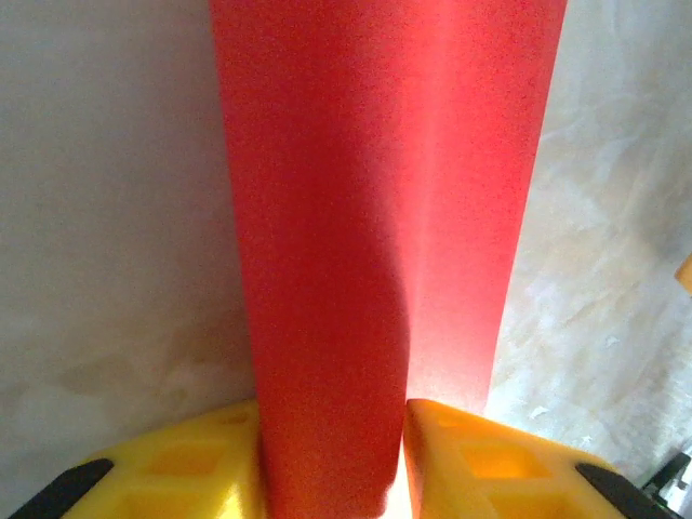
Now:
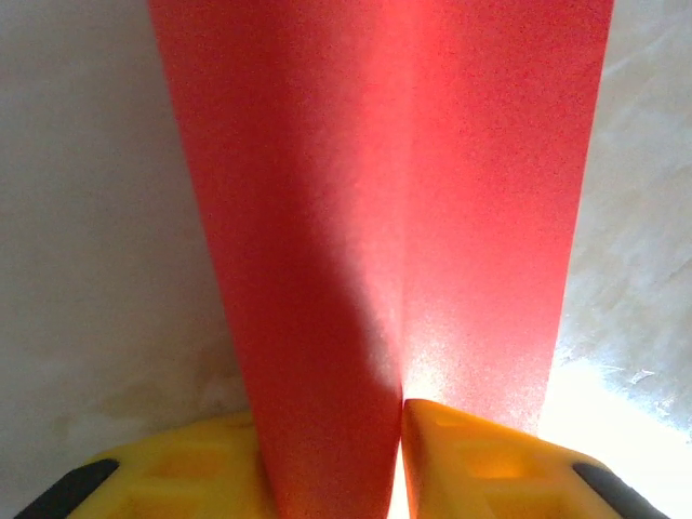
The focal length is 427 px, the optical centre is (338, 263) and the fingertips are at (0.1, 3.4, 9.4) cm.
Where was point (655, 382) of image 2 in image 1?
[548, 419]
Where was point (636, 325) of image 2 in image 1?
[539, 363]
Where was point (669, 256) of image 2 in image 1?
[567, 304]
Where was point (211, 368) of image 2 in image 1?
[186, 350]
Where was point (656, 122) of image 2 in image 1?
[568, 188]
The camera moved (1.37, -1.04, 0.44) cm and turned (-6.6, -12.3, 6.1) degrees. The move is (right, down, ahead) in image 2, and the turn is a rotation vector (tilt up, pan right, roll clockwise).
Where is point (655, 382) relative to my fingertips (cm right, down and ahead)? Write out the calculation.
In image 1: (548, 419)
Lens distortion: small
With the camera's turn undone = (548, 419) rotated by (6.6, 12.3, -6.1) degrees = (683, 353)
Disparity in y = 353 - 382 = -29 px
Pixels from centre = 353 - 263 = 90 px
Depth = (focal length * move down - pixels from centre * move ahead) / disparity = (427 * (-1.04) - 90 * 0.44) / (-29) = (-444.08 - 39.6) / (-29) = -483.68 / (-29) = 16.7 cm
Right of the camera ≈ 12.6 cm
Down from the camera ≈ 4.7 cm
From the fingertips = (right, down, depth) - fingertips = (12.6, 4.7, 16.7) - (0.1, 3.4, 9.4) = (12.5, 1.3, 7.3) cm
Is that point where the fingertips would close? no
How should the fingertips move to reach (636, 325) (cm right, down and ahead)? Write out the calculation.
In image 1: (539, 363)
Lens distortion: small
With the camera's turn undone = (539, 363) rotated by (6.6, 12.3, -6.1) degrees = (669, 293)
Disparity in x = 669 - 636 = 33 px
Pixels from centre = 669 - 338 = 331 px
Depth = (focal length * move right - pixels from centre * move ahead) / disparity = (427 * 1.37 - 331 * 0.44) / 33 = (584.99 - 145.64) / 33 = 439.35 / 33 = 13.3 cm
Right of the camera = (x - centre x) * depth / focal length = (636 - 338) * 13.3 / 427 = 9.3 cm
Down from the camera = (y - centre y) * depth / focal length = (325 - 263) * 13.3 / 427 = 1.9 cm
From the fingertips = (right, down, depth) - fingertips = (9.3, 1.9, 13.3) - (0.1, 3.4, 9.4) = (9.2, -1.5, 3.9) cm
Is that point where the fingertips would close? no
